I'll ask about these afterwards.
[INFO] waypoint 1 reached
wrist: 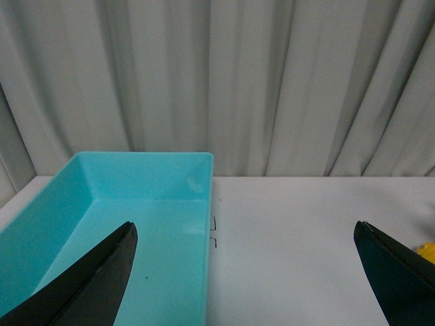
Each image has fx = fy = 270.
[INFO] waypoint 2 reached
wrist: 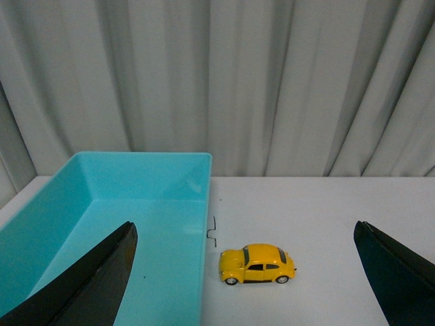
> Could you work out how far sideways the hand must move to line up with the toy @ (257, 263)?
About 4.5cm to the right, I think.
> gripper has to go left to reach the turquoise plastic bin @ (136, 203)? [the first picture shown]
yes
